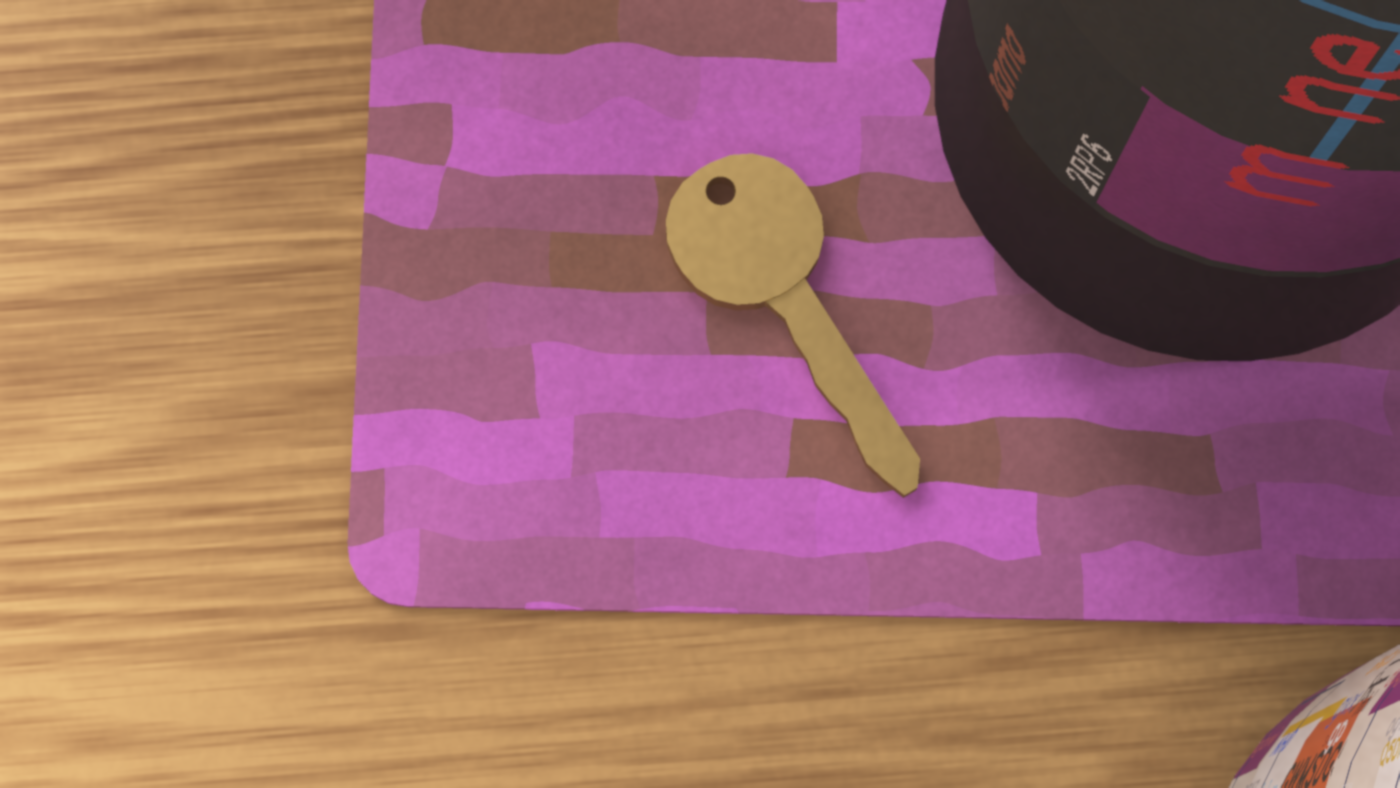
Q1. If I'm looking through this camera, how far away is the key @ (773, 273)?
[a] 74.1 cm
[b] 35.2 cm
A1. [b]

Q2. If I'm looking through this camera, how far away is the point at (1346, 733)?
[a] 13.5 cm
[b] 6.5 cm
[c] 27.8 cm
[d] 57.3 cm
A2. [c]

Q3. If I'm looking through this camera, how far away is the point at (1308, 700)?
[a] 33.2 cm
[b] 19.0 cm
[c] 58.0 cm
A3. [a]

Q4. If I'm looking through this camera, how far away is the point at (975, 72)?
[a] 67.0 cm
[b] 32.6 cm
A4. [b]

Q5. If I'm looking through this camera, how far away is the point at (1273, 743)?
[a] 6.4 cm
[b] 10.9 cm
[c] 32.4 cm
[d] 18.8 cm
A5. [c]

